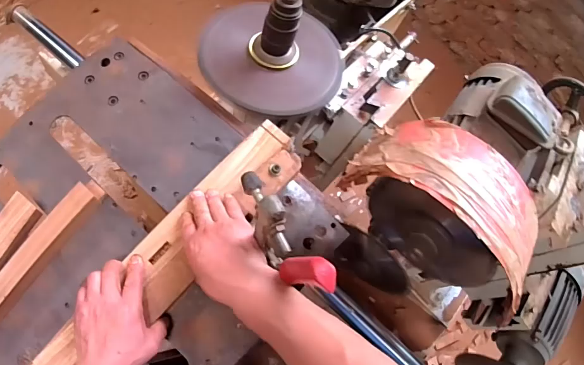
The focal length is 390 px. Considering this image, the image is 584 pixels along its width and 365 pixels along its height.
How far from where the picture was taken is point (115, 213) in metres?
0.503

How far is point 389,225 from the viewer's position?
514 millimetres

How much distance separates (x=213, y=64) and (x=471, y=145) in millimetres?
404

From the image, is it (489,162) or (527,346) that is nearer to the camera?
(489,162)

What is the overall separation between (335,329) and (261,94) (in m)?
0.395

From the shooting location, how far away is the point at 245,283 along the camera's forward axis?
376mm

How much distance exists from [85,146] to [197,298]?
0.923 feet

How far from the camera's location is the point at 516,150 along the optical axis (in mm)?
453

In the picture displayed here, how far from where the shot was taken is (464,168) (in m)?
0.365

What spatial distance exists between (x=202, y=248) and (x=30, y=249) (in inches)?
9.47

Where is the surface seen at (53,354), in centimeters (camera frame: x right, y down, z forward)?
(-30.1, 21.2, 39.0)

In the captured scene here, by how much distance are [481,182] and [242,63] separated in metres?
0.407

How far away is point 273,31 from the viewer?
563 millimetres

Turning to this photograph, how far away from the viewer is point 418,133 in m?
0.415

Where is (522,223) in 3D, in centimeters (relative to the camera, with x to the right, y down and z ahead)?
(24.7, 3.3, 36.2)

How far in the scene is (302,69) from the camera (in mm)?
620

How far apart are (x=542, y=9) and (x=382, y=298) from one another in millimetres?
1340

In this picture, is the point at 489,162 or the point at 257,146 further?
the point at 257,146

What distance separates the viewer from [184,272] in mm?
452

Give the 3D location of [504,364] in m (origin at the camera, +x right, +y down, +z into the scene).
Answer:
(0.435, 0.334, 0.625)
